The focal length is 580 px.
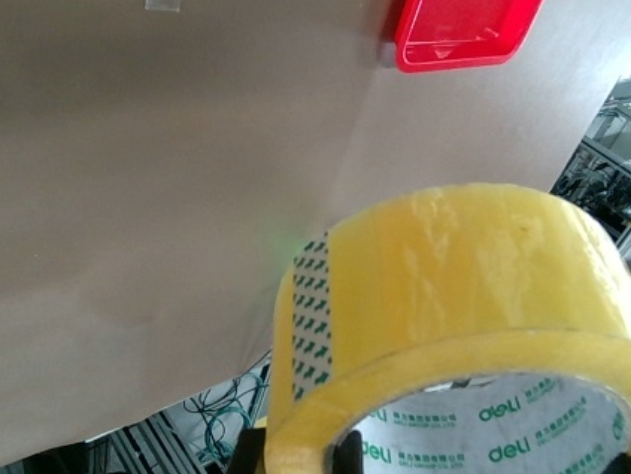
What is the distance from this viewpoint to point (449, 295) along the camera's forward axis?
112 millimetres

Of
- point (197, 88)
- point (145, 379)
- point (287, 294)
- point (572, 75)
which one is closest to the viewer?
point (287, 294)

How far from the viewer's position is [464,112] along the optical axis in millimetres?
917

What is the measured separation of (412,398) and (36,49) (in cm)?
41.0

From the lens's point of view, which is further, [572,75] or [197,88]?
[572,75]

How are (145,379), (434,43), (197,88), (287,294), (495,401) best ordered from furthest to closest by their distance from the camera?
1. (145,379)
2. (434,43)
3. (197,88)
4. (495,401)
5. (287,294)

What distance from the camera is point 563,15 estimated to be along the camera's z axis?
0.92m

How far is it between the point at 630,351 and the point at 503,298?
0.03 m

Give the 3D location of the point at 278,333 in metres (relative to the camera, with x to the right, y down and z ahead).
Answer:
(-0.009, 0.024, 0.147)

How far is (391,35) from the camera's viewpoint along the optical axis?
693mm

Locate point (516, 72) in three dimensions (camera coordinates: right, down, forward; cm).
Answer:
(33.1, -27.0, 93.6)

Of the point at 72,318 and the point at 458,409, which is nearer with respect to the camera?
the point at 458,409

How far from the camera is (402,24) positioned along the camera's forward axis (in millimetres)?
667

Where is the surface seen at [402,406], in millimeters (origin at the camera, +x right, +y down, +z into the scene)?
(29, 57, 191)

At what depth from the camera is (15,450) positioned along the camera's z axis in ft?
2.46

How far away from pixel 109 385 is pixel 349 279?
74.5cm

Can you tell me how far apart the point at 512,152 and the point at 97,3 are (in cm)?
87.6

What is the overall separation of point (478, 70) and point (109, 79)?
0.57 metres

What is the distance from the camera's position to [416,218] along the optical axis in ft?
0.43

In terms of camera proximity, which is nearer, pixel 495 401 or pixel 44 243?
pixel 495 401

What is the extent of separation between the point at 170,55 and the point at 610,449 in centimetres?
48.5

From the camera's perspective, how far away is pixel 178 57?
533mm

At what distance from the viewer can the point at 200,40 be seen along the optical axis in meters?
0.54
